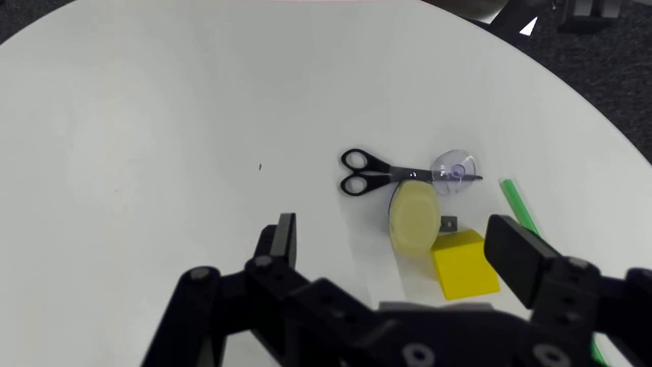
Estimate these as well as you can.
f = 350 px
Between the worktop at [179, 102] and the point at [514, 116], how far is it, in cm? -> 37.0 cm
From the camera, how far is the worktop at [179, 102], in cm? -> 41.5 cm
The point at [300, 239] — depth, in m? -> 0.402 m
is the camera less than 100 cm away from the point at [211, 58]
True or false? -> true
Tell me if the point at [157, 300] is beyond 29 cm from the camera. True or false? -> true
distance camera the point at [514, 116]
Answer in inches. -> 13.8 in
